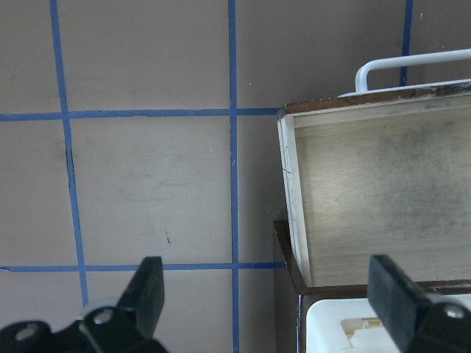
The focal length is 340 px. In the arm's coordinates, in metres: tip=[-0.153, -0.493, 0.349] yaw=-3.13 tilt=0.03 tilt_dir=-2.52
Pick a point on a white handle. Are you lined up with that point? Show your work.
White handle: at (455, 55)
Where the gripper would land: (248, 157)
Error right in the image: about 0.206 m
Error up in the image: about 0.119 m
Image right, in the arm's axes = (cos(yaw), sin(yaw)) = (cos(-3.13), sin(-3.13)) = (-1.000, -0.012)
Image up, in the arm's axes = (-sin(yaw), cos(yaw)) = (0.012, -1.000)
Move = error right * image right + error up * image up = 0.206 * (-1.000, -0.012) + 0.119 * (0.012, -1.000) = (-0.205, -0.121) m
Goal = tip + move = (-0.153, -0.493) + (-0.205, -0.121) = (-0.358, -0.614) m
Length of the move = sqrt((-0.205)^2 + (-0.121)^2) = 0.238 m
Lined up (within 0.02 m)? 0.238 >= 0.02, so no
